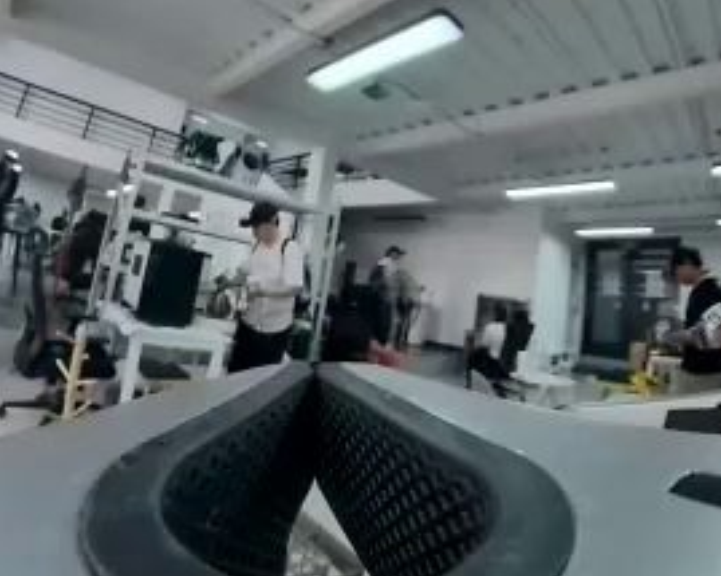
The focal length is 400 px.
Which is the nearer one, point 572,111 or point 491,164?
point 572,111

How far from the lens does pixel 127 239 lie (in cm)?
234.4

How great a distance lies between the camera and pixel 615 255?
248.84 inches

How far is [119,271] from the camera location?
237.9 centimetres

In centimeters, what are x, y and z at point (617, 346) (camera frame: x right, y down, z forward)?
(416.8, 113.7, 643.8)

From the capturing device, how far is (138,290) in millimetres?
1961

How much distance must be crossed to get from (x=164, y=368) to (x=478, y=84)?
2942 millimetres

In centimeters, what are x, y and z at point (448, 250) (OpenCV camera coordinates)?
(130.5, -52.1, 602.6)

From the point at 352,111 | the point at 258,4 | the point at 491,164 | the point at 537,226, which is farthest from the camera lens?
the point at 537,226

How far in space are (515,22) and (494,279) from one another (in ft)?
13.71

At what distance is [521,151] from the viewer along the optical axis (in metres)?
4.00

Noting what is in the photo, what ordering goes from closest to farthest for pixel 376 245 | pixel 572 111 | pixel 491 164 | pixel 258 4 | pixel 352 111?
pixel 258 4
pixel 572 111
pixel 352 111
pixel 491 164
pixel 376 245

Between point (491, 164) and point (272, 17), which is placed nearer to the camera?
point (272, 17)

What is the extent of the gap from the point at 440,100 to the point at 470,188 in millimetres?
2225

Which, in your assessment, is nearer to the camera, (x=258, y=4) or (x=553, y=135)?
(x=258, y=4)

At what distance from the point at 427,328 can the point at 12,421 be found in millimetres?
5183

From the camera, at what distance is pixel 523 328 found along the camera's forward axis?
4.85 meters

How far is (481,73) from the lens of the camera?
2.57m

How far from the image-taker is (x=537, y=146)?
3.82m

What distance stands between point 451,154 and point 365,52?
2585 millimetres

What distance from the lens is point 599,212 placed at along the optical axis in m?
5.74

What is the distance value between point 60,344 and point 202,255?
913mm

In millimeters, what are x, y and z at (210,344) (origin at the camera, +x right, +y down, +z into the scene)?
(-793, 330, 2149)
